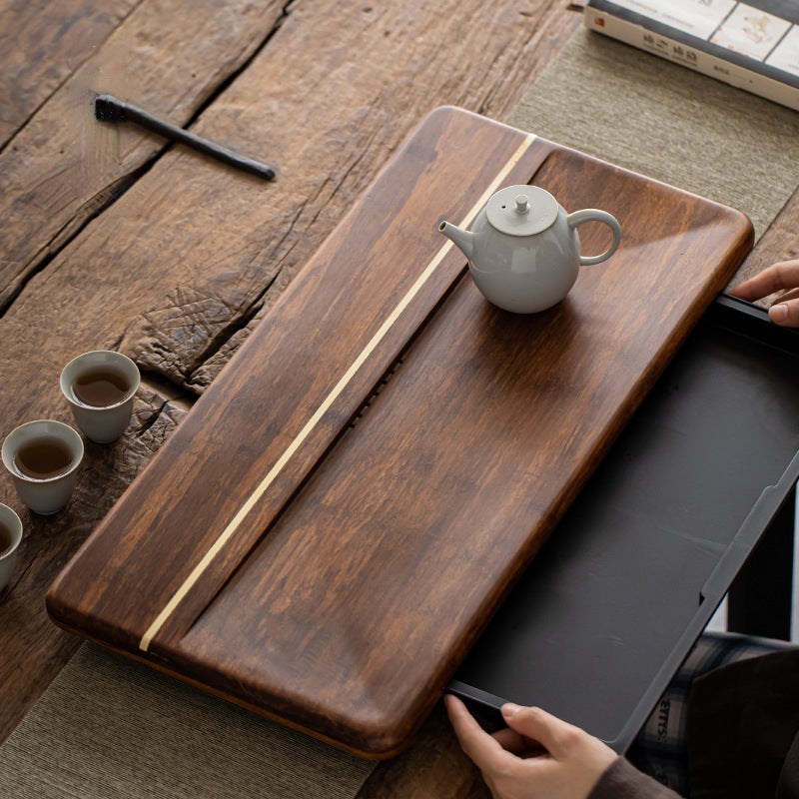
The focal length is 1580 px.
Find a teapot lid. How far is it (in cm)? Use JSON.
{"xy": [521, 210], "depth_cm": 114.6}
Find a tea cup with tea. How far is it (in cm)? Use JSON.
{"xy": [101, 393], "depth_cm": 122.3}
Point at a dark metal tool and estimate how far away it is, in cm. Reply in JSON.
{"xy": [176, 134], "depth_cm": 145.9}
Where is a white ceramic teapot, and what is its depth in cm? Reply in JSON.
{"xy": [526, 248], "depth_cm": 115.2}
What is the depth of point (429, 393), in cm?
117.8
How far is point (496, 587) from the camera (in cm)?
108.8
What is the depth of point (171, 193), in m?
1.42
